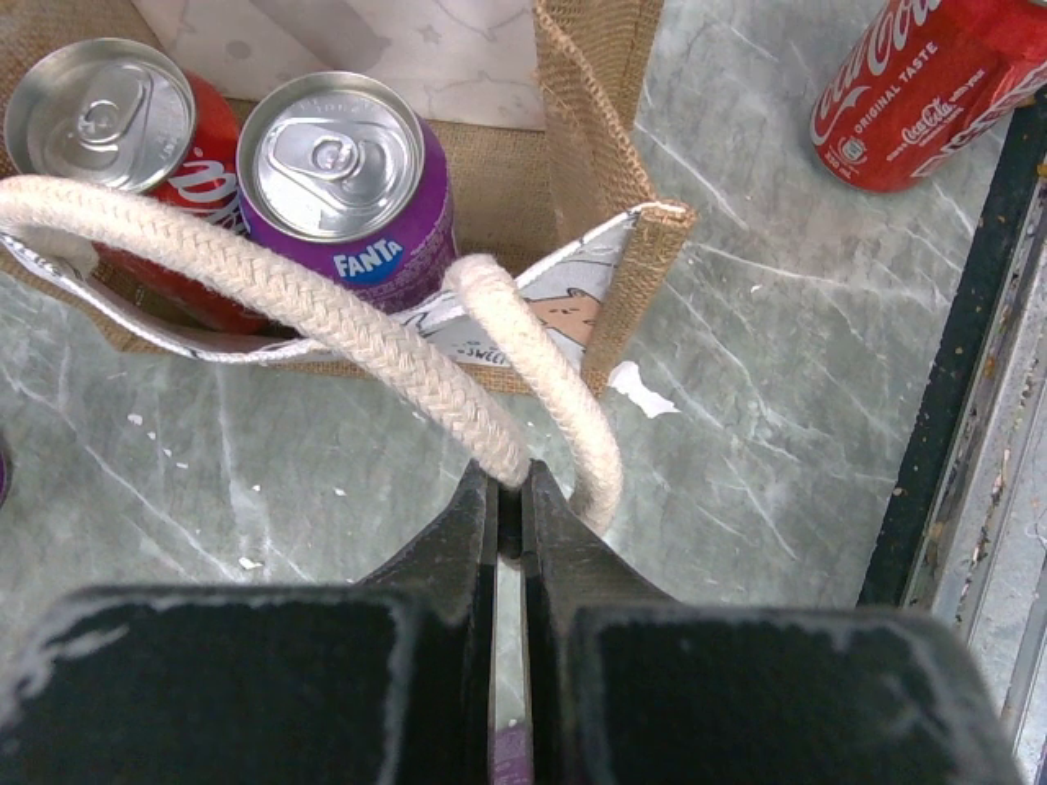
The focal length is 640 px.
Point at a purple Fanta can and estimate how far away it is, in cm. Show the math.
Position in the image: (339, 167)
Endpoints: (245, 124), (452, 234)
Span in pixels = sqrt((452 - 245)^2 + (234 - 124)^2) = 234 px
Actual span ≈ 6.7 cm
Distance from the camera = focal length * actual span / span in pixels = 640 * 6.7 / 234 = 18.3 cm
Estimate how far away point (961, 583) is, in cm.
27.9
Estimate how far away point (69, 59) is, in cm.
18.6
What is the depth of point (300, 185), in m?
0.182
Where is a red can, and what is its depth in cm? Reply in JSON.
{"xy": [936, 69], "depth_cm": 23.1}
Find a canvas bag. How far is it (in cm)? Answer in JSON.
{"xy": [532, 188], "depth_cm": 30.4}
